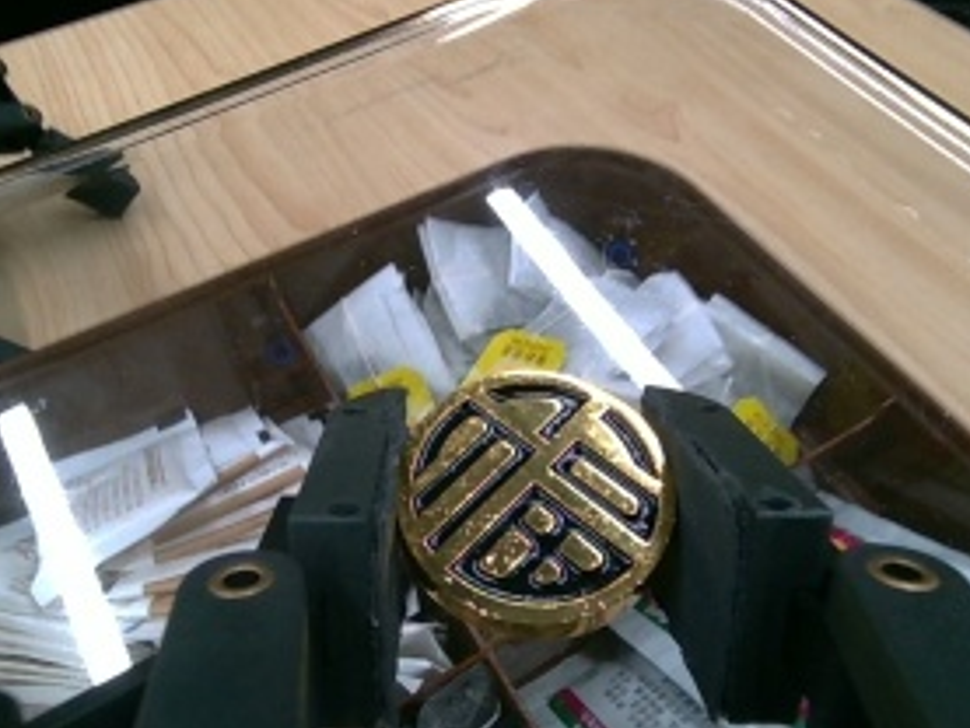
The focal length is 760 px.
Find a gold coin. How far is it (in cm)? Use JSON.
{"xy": [534, 502], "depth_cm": 8.8}
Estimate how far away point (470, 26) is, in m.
0.40
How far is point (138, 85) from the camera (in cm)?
37.4
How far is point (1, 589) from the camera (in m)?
0.19
